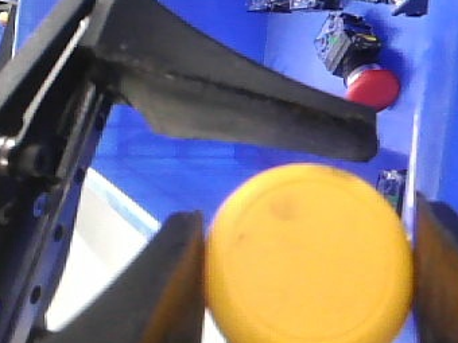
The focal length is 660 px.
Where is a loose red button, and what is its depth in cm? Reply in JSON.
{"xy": [367, 82], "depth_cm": 43.7}
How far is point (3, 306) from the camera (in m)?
0.15
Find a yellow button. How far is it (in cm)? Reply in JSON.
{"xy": [310, 271], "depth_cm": 11.2}
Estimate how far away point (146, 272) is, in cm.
9.1
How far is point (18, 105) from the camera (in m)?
0.16
